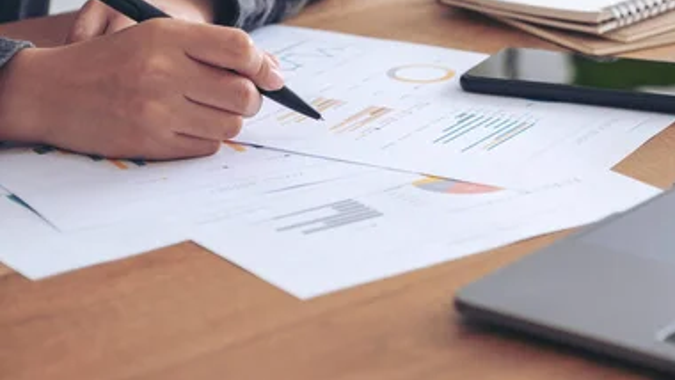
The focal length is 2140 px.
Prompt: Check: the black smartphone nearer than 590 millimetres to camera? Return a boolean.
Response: False

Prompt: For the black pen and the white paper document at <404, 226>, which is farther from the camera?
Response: The black pen.

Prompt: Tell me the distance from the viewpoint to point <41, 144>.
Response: 1101 millimetres.

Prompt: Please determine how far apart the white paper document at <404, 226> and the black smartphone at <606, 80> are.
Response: 198 millimetres.

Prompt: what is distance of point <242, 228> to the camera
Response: 983 millimetres.

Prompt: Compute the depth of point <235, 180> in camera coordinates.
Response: 1042 millimetres.

